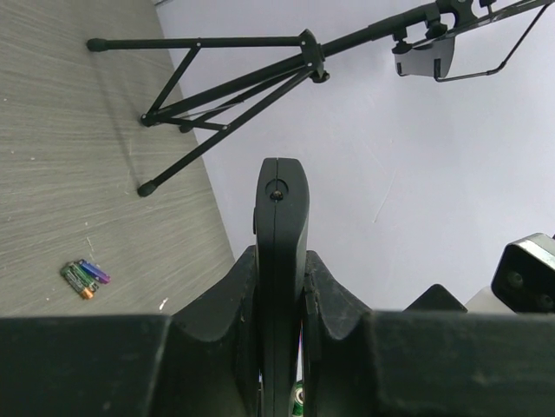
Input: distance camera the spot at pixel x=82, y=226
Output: 17.5 inches
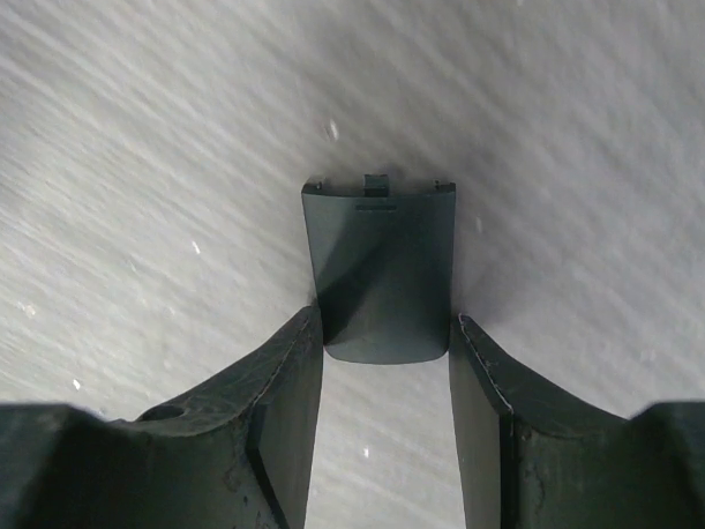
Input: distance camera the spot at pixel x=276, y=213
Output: 5.3 inches
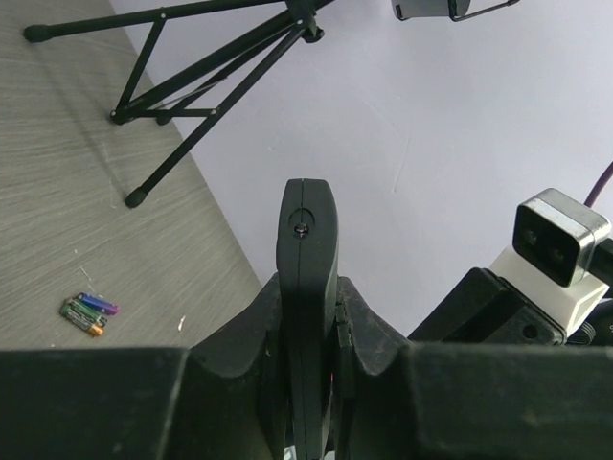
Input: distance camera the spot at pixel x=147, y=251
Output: 20.9 inches
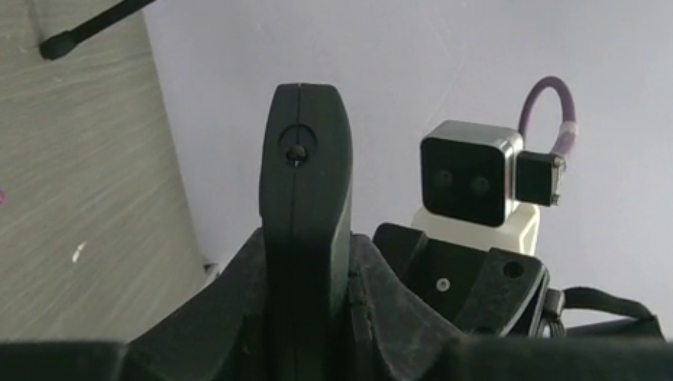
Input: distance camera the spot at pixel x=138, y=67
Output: 27.3 inches
